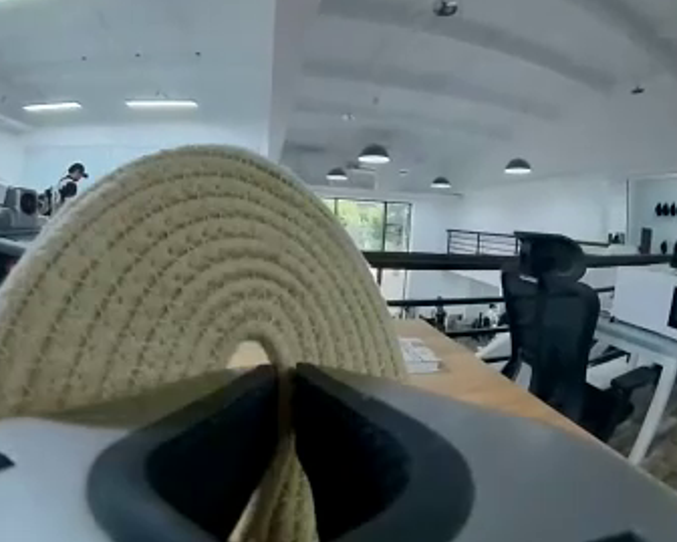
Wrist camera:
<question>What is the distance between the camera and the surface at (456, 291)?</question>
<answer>Approximately 834.4 centimeters</answer>
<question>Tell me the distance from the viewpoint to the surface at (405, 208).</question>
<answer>Approximately 743.3 centimeters</answer>
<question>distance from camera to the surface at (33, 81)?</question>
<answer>Approximately 333.7 centimeters</answer>
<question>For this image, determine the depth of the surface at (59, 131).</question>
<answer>Approximately 407.3 centimeters</answer>
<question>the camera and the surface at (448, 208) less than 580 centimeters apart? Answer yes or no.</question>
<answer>No</answer>
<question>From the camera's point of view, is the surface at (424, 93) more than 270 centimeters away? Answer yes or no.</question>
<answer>Yes</answer>
